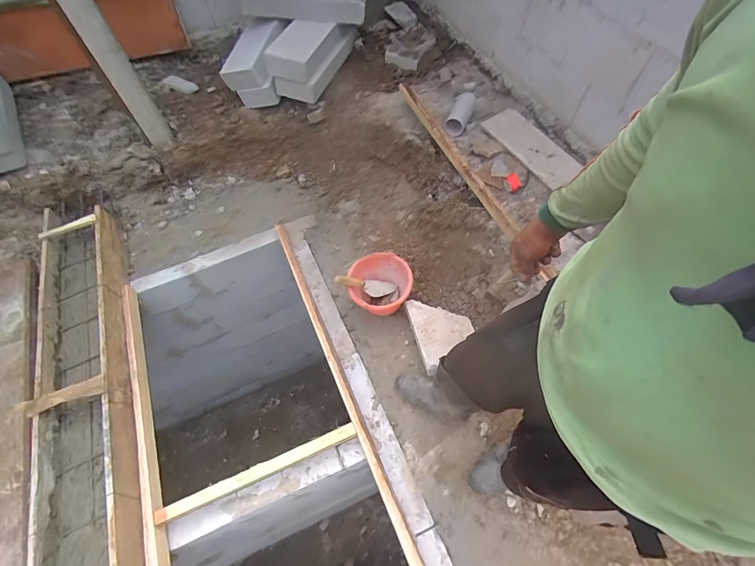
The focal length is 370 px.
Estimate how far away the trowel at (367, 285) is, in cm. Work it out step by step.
Edges: (334, 280), (397, 289)
True span ≈ 24.6 cm
Apparent span = √((397 − 334)² + (289 − 280)²) = 64 px
Distance from the camera = focal length × true span ÷ apparent span = 370 × 24.6 ÷ 64 = 142.2 cm
